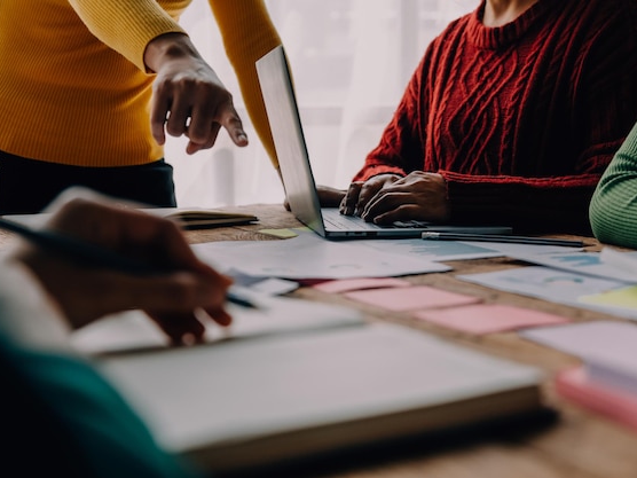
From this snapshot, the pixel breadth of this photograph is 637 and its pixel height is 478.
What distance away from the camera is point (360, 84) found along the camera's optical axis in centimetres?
250

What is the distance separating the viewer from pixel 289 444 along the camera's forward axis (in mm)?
323

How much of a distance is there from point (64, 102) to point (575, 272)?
1.00m

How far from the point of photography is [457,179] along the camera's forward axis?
118 cm

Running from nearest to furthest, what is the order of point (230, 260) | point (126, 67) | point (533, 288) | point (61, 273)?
point (61, 273) → point (533, 288) → point (230, 260) → point (126, 67)

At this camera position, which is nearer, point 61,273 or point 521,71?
point 61,273

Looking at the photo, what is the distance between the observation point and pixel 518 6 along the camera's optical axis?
5.06ft

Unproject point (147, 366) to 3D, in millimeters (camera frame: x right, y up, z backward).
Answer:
(-95, -70, -412)

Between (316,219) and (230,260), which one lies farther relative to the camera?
(316,219)

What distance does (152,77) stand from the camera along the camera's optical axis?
1.48 meters

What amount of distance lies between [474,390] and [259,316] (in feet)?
0.62

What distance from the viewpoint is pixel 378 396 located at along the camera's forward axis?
0.36m

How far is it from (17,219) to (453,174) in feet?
2.26

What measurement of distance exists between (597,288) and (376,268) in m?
0.22

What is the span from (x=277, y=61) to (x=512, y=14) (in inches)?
29.2

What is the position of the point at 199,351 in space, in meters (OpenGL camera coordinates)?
(-0.07, -0.07, -0.44)

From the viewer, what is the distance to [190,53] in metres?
1.01

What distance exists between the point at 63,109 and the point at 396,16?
1458 millimetres

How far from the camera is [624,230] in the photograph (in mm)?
999

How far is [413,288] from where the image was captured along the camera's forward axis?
696 millimetres

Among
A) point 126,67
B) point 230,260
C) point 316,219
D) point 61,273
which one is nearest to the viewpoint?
point 61,273

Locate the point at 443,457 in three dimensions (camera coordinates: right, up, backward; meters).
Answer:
(0.06, -0.10, -0.34)
